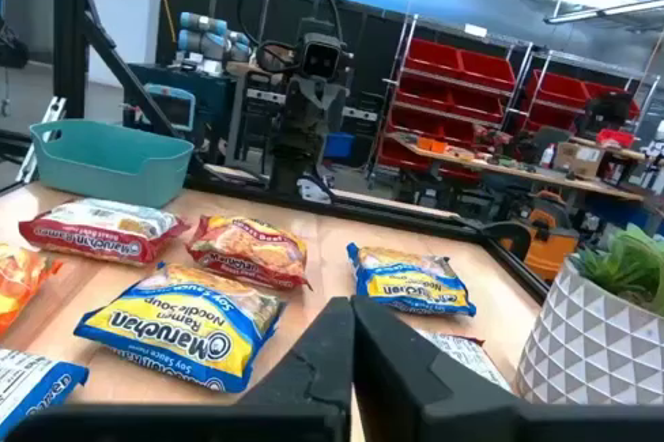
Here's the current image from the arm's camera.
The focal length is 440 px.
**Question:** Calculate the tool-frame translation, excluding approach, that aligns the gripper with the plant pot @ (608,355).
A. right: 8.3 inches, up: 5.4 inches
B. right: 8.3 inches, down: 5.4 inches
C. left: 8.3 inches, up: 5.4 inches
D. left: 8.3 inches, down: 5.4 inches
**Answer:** B

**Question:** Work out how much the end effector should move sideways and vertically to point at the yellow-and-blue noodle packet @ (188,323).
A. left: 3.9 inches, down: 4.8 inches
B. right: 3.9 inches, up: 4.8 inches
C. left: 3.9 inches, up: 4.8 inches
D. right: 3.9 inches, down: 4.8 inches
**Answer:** A

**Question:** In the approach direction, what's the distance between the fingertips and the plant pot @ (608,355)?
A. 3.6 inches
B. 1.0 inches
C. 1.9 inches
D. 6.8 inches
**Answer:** D

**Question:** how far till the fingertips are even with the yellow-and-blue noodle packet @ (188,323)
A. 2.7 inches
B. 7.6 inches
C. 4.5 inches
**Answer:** B

